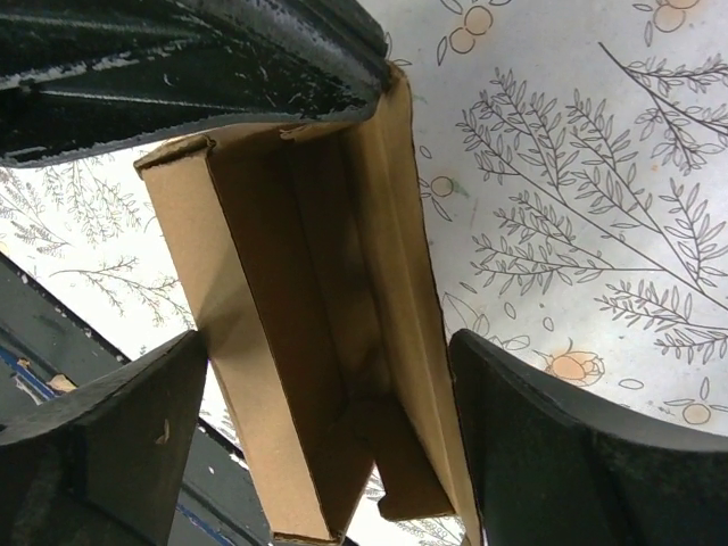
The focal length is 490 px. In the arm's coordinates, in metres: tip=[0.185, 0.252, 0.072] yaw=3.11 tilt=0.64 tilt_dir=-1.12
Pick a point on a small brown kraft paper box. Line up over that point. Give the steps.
Small brown kraft paper box: pixel (298, 286)
Where the gripper would land: (361, 297)
Gap right in the picture: about -0.016 m
Gap up in the picture: about 0.010 m
Picture right, in the arm's axes = (cos(yaw), sin(yaw)) = (cos(3.11), sin(3.11)) = (-1.000, 0.032)
Picture up, in the arm's axes = (-sin(yaw), cos(yaw)) = (-0.032, -1.000)
Move = gap right * picture right + gap up * picture up = -0.016 * (-1.000, 0.032) + 0.010 * (-0.032, -1.000) = (0.016, -0.011) m
Target = tip + move = (0.185, 0.252) + (0.016, -0.011) = (0.201, 0.241) m
Length of the move = sqrt(0.016^2 + (-0.011)^2) = 0.019 m
Lined up to begin with (within 0.02 m)? 0.019 < 0.02, so yes
